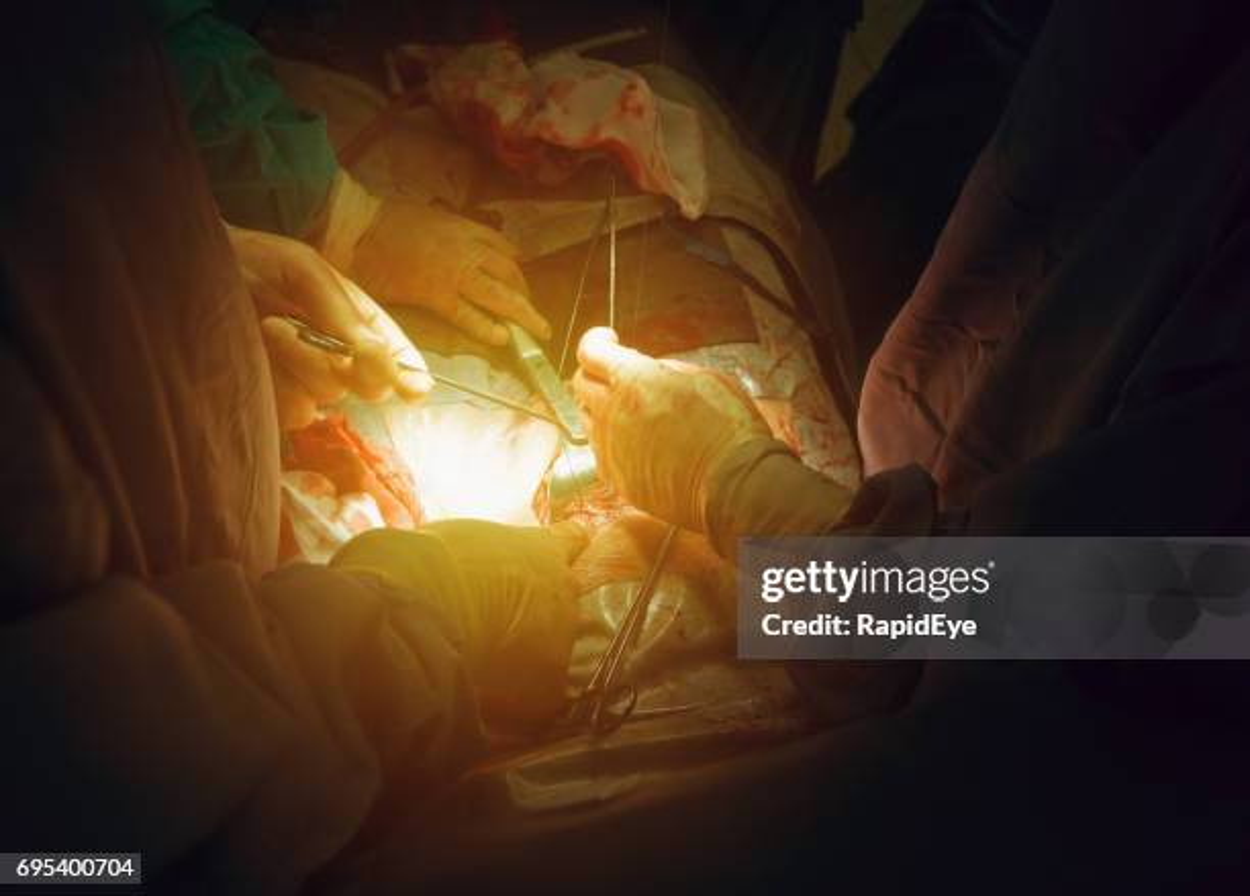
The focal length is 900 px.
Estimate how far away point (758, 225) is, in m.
0.73
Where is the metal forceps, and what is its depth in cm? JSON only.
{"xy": [440, 378], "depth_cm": 53.6}
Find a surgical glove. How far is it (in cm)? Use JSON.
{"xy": [695, 450], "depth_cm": 52.1}
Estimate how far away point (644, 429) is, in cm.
53.8
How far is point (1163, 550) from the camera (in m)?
0.27
